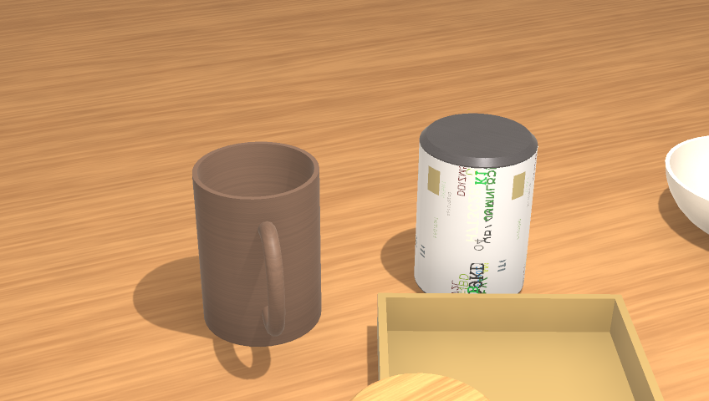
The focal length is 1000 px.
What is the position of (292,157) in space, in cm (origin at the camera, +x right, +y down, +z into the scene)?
(-3.9, -2.7, 62.6)

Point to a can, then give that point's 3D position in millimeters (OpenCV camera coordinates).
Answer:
(474, 205), at (73, 3, 609)

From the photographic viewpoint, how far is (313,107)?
0.94m

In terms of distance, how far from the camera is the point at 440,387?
0.39 m

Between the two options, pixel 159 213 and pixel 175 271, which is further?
pixel 159 213

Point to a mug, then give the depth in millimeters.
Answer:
(257, 232), 576 millimeters

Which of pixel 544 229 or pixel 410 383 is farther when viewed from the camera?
pixel 544 229

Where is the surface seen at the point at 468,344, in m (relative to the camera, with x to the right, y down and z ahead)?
(0.070, 0.088, 0.613)

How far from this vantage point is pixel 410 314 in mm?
619

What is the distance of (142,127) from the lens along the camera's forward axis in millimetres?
896

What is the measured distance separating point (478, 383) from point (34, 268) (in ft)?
1.05

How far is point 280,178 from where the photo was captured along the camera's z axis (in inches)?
25.12

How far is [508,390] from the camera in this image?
0.57 metres

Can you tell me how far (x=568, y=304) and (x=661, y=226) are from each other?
0.554 ft

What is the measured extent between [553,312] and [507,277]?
40mm

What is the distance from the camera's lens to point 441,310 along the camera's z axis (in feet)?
2.02

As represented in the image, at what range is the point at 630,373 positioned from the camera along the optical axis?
0.58m

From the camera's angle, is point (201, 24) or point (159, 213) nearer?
point (159, 213)

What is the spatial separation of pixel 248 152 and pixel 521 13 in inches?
25.12
